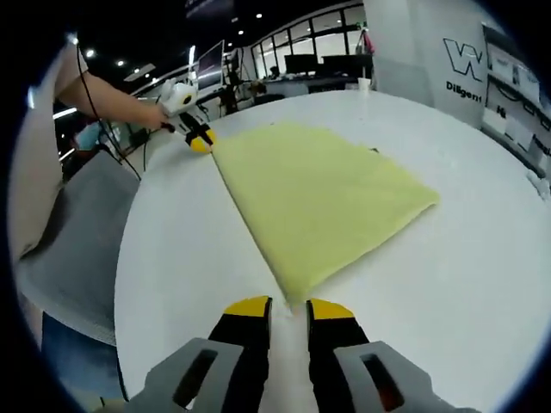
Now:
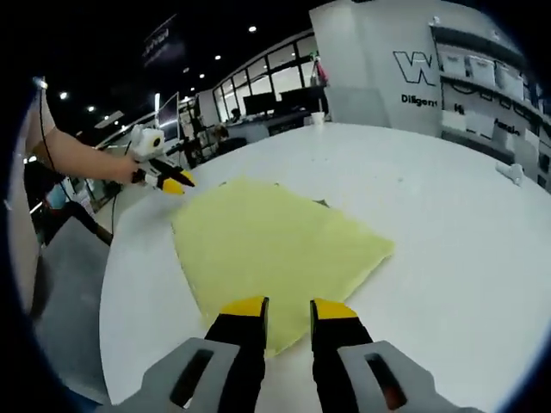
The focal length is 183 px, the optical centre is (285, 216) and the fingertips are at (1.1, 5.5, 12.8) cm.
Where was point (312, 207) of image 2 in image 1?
[362, 153]
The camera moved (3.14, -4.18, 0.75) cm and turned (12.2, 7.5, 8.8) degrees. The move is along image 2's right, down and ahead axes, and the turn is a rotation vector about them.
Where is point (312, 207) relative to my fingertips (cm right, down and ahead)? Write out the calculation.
In image 1: (362, 153)
Lens distortion: too large to triangulate
Depth ~ 27.8 cm
Right of the camera = (x - centre x) * depth / focal length = (312 - 285) * 27.8 / 183 = 4.1 cm
Down from the camera = (y - centre y) * depth / focal length = (207 - 216) * 27.8 / 183 = -1.4 cm
From the fingertips = (right, down, depth) - fingertips = (4.1, -1.4, 27.8) - (1.1, 5.5, 12.8) = (3.0, -6.9, 15.0) cm
Would closing now pinch that exact spot? no
